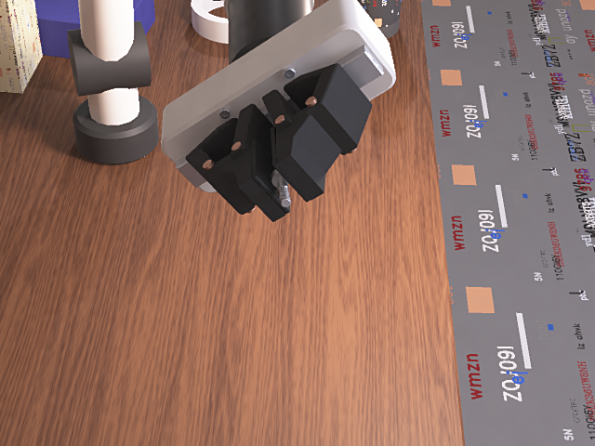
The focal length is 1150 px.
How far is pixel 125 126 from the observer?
3.395 ft

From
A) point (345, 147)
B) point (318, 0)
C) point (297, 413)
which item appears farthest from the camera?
point (318, 0)

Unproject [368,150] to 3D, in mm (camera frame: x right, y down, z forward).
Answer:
(66, -68, 1072)

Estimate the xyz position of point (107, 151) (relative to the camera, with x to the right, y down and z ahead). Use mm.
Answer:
(-171, -64, 1035)

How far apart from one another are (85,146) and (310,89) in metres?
0.595

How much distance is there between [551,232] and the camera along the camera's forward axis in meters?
2.215

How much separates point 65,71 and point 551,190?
1.372m

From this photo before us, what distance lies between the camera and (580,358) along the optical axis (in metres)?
1.954

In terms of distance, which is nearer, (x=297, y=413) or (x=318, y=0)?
(x=297, y=413)

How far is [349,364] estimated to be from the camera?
856 millimetres

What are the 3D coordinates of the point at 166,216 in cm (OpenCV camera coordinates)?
(-11.2, -0.6, 99.2)

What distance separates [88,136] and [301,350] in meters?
0.305

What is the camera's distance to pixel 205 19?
3.981ft

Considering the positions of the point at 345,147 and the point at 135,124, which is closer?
the point at 345,147

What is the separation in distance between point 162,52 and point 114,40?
0.769ft

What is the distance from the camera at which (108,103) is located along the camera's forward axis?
102.2 centimetres

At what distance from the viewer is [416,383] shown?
84.3cm

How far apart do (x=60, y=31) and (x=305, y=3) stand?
26.55 inches

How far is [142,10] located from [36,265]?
0.376 m

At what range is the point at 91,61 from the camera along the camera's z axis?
98.7cm

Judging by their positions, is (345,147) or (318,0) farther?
(318,0)

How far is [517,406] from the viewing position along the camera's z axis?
73.50 inches

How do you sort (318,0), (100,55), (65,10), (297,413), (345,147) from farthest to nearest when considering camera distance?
(318,0), (65,10), (100,55), (297,413), (345,147)
